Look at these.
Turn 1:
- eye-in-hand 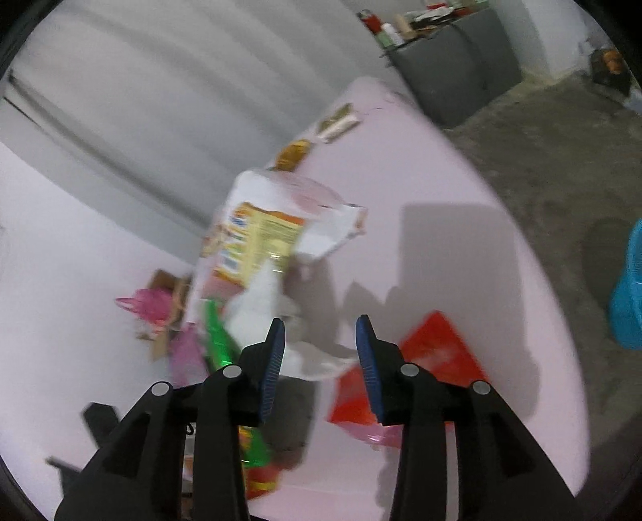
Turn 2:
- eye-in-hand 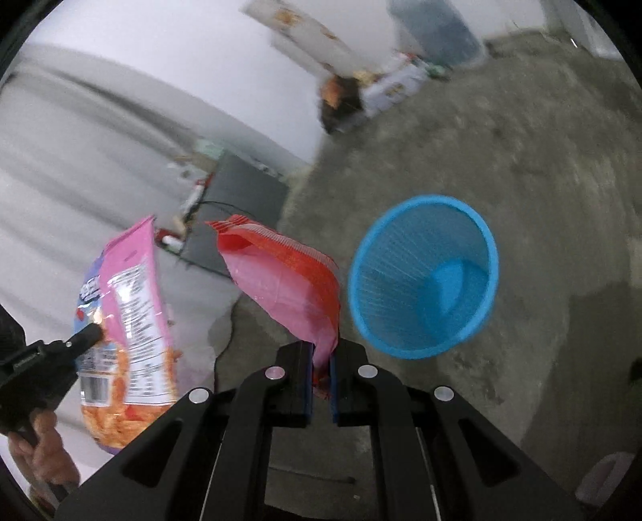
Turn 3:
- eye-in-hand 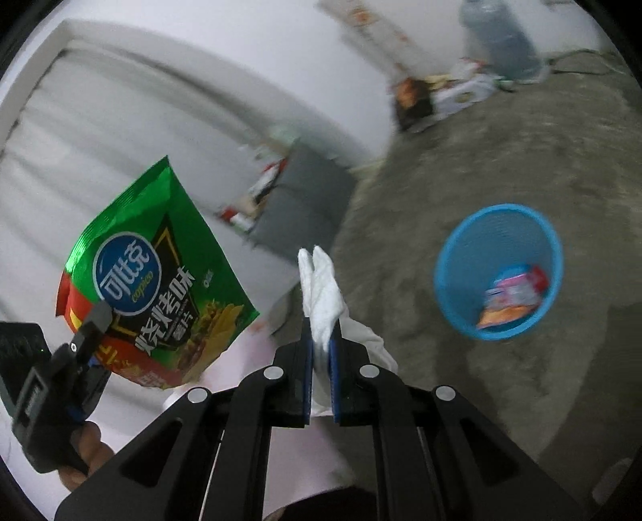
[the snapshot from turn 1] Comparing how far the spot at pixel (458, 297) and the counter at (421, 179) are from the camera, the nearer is the spot at pixel (458, 297).
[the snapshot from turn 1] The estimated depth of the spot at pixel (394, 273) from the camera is twenty centimetres.
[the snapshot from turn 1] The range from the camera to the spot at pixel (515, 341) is eleven centimetres.
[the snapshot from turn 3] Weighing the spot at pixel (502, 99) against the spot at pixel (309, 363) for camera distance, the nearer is the spot at pixel (309, 363).
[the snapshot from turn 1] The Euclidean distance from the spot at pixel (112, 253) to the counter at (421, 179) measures one hundred fifty-eight centimetres.
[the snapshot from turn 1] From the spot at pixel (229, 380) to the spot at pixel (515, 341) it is fifteen centimetres.
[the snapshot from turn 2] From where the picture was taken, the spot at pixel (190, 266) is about one hundred twelve centimetres away.
